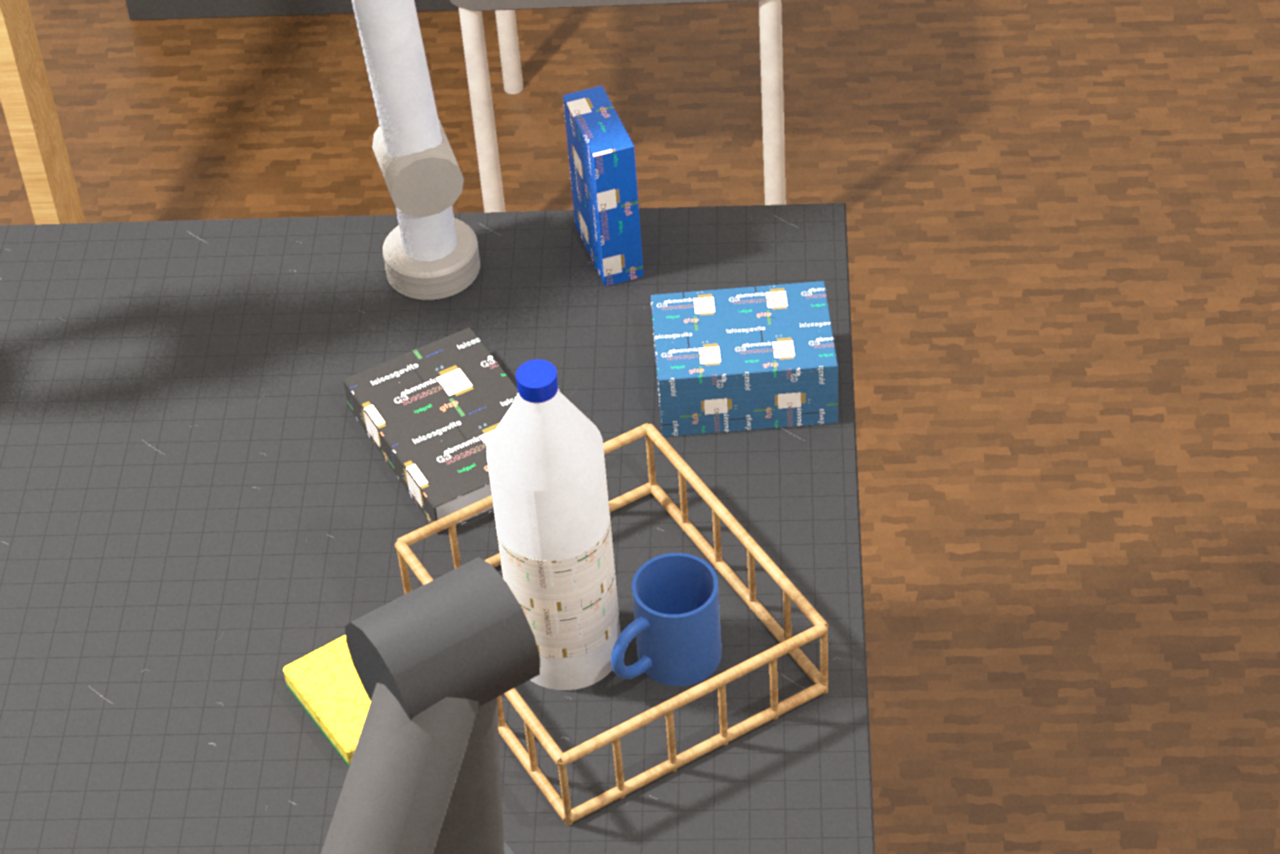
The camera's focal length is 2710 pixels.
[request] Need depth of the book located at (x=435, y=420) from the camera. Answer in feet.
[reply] about 8ft
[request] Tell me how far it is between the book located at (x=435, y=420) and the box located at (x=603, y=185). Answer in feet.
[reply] about 1ft
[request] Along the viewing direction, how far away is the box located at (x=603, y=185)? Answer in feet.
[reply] about 8ft
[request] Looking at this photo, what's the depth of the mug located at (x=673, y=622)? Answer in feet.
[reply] about 7ft
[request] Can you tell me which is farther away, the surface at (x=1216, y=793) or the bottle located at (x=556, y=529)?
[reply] the surface at (x=1216, y=793)
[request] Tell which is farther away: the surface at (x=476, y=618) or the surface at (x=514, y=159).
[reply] the surface at (x=514, y=159)
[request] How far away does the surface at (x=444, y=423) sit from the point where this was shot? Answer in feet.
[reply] about 8ft
